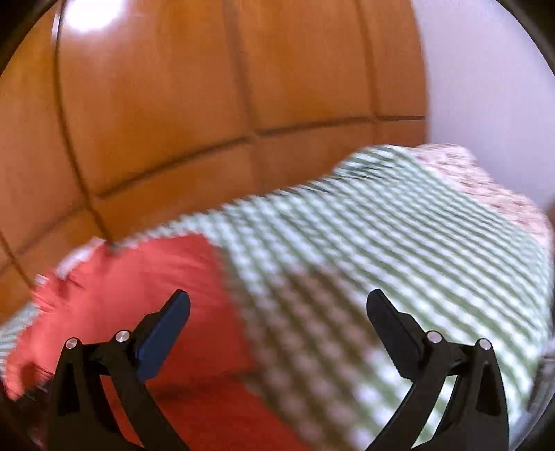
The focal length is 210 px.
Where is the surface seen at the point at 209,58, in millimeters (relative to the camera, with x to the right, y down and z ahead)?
(-130, -344, 296)

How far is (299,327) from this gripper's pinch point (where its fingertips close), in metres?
0.105

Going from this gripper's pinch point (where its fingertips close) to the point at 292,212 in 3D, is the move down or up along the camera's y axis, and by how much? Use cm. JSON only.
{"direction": "up", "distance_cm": 8.0}

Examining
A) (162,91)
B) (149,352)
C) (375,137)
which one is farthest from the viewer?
(375,137)

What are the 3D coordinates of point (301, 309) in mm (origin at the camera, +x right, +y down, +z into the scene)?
(29, 84, 231)

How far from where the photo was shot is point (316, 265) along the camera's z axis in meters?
0.285

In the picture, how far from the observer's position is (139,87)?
26.7cm

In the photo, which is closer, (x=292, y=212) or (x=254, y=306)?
(x=254, y=306)

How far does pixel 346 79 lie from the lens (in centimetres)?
43.9

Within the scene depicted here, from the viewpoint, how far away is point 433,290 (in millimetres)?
214

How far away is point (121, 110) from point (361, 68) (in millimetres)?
609

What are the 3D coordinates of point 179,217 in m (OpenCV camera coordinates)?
(-0.216, -0.040, 0.441)

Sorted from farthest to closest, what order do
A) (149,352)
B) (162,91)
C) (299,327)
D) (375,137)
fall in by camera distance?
(375,137), (162,91), (299,327), (149,352)

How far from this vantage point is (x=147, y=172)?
14.25 inches

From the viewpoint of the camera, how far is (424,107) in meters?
0.611

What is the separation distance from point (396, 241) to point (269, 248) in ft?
0.678

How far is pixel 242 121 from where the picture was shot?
40.1 cm

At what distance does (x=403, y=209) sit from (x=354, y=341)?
0.301m

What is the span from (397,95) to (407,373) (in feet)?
2.617

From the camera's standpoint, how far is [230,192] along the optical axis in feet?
1.544

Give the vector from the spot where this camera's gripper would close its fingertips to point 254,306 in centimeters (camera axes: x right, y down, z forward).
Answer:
(-2.7, 4.7, 11.5)

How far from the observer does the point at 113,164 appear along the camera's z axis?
0.316 metres

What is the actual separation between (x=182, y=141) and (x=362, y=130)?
49.4cm

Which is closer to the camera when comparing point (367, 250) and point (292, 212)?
point (367, 250)

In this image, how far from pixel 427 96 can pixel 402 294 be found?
0.896 meters

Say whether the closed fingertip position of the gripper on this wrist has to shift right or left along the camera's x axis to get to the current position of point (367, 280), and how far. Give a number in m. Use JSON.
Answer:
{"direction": "right", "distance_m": 0.114}

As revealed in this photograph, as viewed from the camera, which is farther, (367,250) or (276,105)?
(276,105)
